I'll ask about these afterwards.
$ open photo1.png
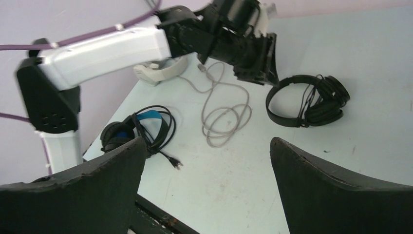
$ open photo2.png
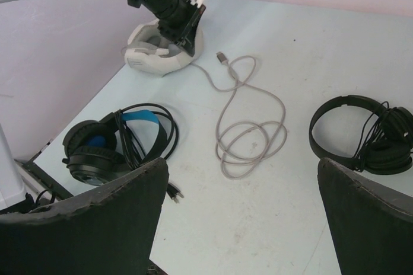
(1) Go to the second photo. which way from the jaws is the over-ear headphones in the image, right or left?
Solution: left
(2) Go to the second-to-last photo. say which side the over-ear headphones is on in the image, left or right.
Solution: right
